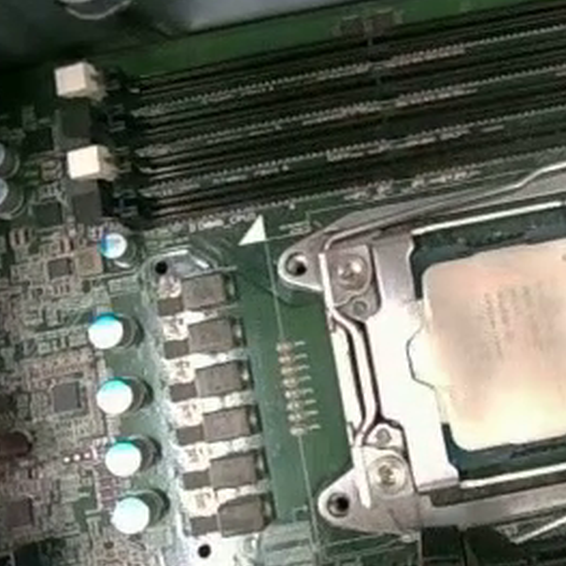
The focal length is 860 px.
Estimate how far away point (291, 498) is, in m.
0.19
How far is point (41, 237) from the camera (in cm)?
20.5
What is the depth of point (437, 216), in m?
0.20
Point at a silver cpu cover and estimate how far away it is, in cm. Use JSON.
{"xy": [513, 347], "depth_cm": 19.2}
